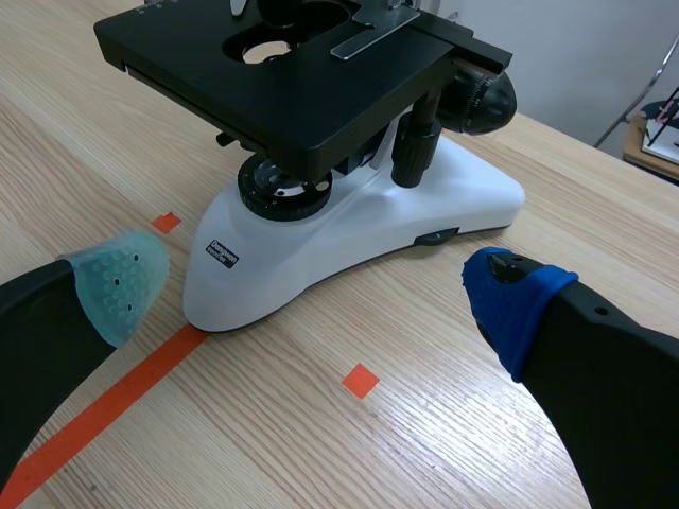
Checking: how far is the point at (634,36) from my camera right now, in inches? 43.4 inches
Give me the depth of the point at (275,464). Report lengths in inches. 10.0 inches
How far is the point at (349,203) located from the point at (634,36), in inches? 49.0 inches
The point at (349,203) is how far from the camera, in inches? 11.7 inches
